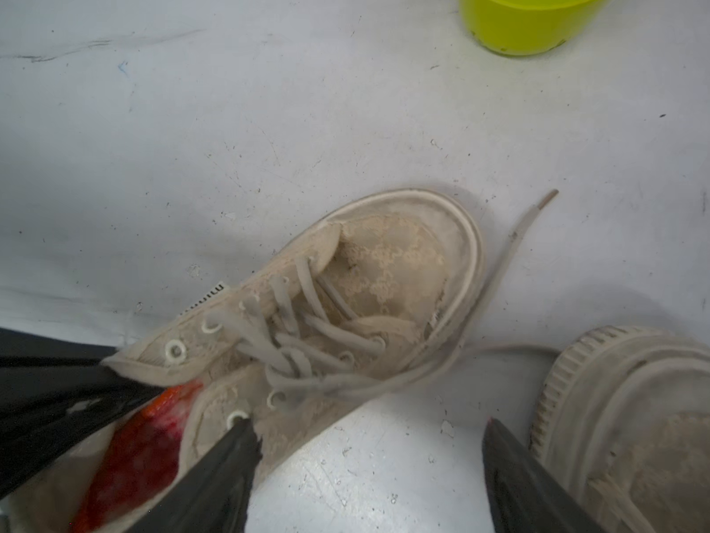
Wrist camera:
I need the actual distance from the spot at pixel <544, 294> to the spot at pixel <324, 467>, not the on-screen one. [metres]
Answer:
Just about 0.164 m.
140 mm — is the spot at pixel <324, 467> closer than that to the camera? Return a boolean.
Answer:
False
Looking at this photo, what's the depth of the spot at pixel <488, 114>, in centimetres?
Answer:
The depth is 21.3 cm.
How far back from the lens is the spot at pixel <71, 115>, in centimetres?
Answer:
It's about 29.5 cm away.
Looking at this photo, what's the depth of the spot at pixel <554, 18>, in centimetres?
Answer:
Close to 17.5 cm.
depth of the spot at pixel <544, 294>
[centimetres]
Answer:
About 17.7 cm.
